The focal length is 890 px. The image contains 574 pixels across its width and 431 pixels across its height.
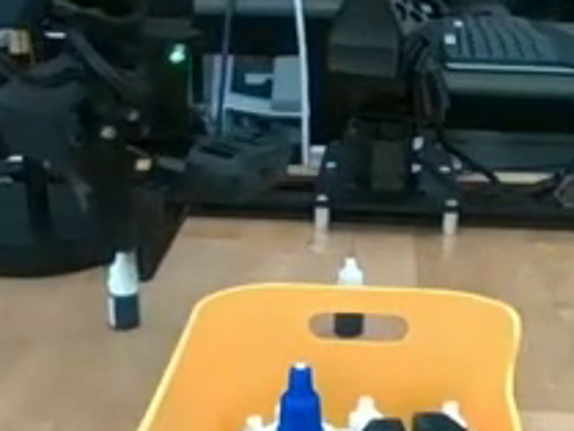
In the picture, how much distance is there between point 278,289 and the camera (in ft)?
1.356

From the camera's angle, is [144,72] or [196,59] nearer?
[144,72]

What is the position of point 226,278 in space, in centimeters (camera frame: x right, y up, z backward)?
(-4.2, -4.6, -64.1)

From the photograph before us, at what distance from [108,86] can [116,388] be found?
6.39 inches

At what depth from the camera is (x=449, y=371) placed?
1.357 feet

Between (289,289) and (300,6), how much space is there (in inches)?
24.92

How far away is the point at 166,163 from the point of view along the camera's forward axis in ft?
1.639

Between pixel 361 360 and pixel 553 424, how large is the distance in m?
0.116

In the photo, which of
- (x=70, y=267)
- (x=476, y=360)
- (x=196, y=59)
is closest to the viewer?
(x=476, y=360)

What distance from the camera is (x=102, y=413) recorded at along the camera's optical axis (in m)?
0.462

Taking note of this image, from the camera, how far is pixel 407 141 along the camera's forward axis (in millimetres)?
741

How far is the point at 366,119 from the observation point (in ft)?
2.420

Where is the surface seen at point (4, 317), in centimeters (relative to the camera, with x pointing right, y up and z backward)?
(-18.1, -6.6, -57.6)

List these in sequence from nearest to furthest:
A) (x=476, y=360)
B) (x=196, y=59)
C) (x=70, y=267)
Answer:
(x=476, y=360) → (x=196, y=59) → (x=70, y=267)

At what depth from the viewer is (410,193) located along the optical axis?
76.3 centimetres

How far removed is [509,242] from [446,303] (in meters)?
0.326

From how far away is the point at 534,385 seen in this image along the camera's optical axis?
1.610 ft

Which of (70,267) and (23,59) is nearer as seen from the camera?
(23,59)

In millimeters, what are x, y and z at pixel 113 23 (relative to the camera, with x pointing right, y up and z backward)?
(-83, 92, -446)

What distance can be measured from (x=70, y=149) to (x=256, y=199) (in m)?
0.338

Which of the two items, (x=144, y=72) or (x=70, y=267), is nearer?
(x=144, y=72)

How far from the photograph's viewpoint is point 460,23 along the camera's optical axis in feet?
4.845

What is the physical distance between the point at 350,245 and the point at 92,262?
0.198 metres
